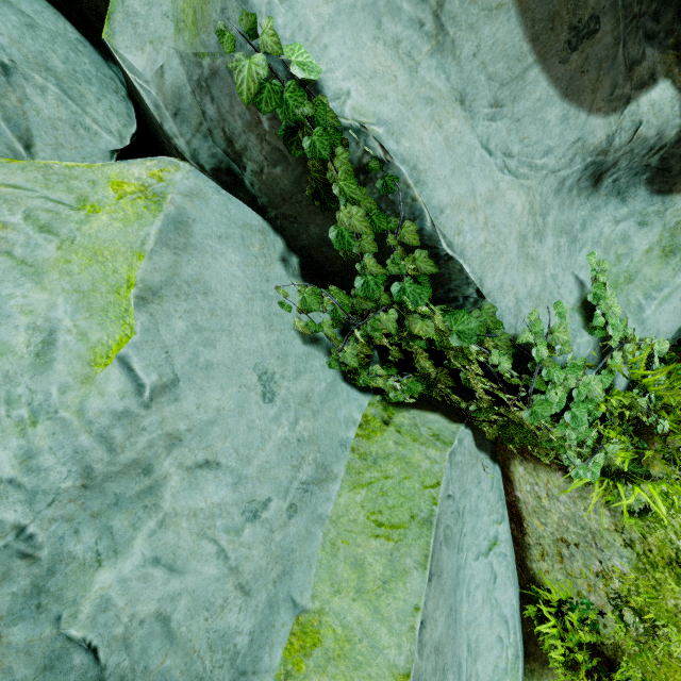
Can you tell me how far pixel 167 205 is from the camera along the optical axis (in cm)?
193

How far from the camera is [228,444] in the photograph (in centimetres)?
206

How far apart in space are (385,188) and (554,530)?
3341 mm

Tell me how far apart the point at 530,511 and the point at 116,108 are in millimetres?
4688

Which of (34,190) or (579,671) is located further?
(579,671)

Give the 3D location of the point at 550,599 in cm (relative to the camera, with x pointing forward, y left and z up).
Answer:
(304, -188, -232)

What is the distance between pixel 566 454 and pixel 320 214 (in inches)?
98.8

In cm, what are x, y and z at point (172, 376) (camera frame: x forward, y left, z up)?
(184, 90, -19)

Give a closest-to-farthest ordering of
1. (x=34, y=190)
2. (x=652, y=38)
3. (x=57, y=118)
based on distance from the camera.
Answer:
(x=34, y=190) < (x=57, y=118) < (x=652, y=38)

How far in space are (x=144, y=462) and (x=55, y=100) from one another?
218 centimetres

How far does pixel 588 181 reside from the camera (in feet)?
8.34

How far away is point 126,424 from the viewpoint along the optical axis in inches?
66.9

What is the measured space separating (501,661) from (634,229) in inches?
150

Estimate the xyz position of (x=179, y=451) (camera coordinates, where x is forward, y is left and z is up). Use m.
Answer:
(1.87, 0.88, -0.61)

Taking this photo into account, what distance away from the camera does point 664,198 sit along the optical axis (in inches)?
107

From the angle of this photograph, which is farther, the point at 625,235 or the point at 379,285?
the point at 625,235

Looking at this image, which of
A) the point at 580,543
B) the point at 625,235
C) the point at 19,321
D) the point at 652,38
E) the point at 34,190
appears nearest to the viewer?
the point at 19,321

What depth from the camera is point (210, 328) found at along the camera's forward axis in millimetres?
2035

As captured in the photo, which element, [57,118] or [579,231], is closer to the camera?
[57,118]

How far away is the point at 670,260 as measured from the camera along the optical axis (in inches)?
109

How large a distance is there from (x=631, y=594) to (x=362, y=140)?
3722 mm

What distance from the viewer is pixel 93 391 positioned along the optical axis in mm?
1657

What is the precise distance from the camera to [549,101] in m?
2.12
